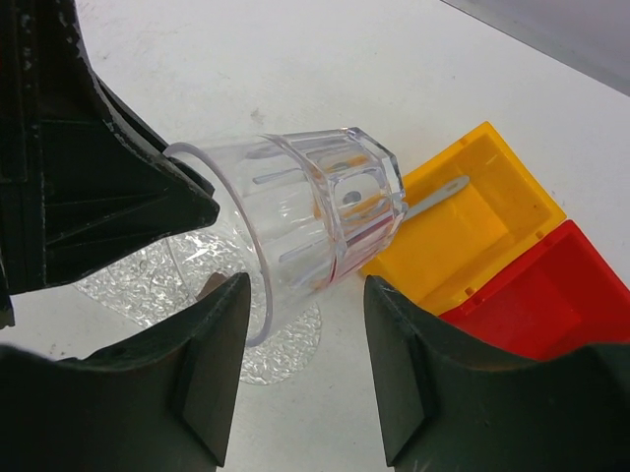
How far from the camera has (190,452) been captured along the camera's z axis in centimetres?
7.7

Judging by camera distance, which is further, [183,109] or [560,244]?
[183,109]

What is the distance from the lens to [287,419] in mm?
385

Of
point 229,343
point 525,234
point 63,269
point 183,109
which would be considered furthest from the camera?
point 183,109

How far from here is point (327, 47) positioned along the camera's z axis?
1.539ft

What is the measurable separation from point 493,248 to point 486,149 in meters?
0.103

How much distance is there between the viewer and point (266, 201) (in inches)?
5.10

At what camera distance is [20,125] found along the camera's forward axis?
0.291ft

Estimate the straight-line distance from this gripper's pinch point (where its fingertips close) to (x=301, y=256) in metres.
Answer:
0.018

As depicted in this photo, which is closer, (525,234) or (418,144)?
(525,234)

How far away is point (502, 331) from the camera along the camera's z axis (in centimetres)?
41.0

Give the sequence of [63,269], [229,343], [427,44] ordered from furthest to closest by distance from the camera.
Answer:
[427,44], [63,269], [229,343]

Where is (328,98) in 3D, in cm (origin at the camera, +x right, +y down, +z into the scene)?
(1.8, -16.0, 45.6)

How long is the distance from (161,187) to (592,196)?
48.8 centimetres

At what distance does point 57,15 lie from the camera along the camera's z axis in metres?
0.084

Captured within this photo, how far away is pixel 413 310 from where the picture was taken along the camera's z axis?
10.3 centimetres

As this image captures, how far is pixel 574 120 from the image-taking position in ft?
1.530

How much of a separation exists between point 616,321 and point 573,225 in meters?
0.103

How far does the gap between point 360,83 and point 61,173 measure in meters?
0.402

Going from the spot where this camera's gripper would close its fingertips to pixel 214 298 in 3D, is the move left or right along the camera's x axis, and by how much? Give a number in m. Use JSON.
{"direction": "left", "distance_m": 0.026}

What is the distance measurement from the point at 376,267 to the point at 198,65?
315 millimetres

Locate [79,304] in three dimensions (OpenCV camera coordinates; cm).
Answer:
(-24.1, 7.2, 39.6)

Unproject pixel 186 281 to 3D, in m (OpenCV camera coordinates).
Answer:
(-0.131, 0.049, 0.403)

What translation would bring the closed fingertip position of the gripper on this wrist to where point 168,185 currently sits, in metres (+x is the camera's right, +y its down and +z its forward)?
(-0.054, -0.038, 0.003)

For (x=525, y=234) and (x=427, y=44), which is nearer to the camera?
(x=525, y=234)

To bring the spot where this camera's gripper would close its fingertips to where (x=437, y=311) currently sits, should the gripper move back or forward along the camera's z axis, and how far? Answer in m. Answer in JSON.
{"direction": "forward", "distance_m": 0.201}

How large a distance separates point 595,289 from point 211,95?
453 millimetres
